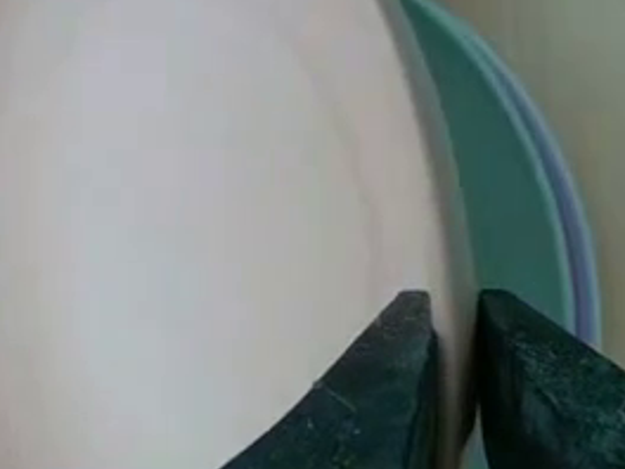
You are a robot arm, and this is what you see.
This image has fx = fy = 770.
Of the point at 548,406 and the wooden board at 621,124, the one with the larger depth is the wooden board at 621,124.
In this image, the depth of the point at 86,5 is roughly 182 mm.
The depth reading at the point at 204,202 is 172 mm.
